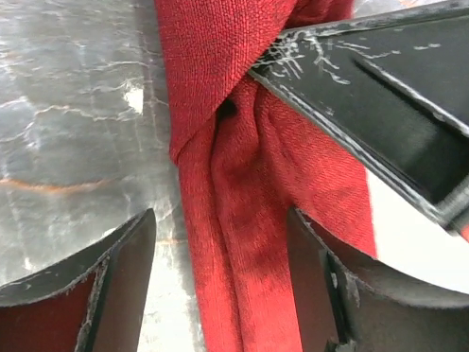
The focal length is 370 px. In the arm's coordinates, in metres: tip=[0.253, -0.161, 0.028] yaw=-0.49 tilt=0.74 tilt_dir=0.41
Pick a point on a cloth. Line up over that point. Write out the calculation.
Cloth: pixel (251, 159)
Spot straight below the gripper: (208, 210)
Error right in the picture ≈ 0.018 m
Error up in the picture ≈ 0.021 m
Picture right, in the arm's axes = (cos(yaw), sin(yaw)) = (cos(-0.49), sin(-0.49)) = (0.882, -0.471)
Picture up, in the arm's axes = (-sin(yaw), cos(yaw)) = (0.471, 0.882)
Move = error right × picture right + error up × picture up = 0.018 × (0.882, -0.471) + 0.021 × (0.471, 0.882) = (0.026, 0.010) m
Target = tip + move = (0.253, -0.161) + (0.026, 0.010) = (0.279, -0.151) m
Length of the move = √(0.026² + 0.010²) = 0.028 m
Lined up before moving (within 0.02 m)? 0.028 ≥ 0.02, so no
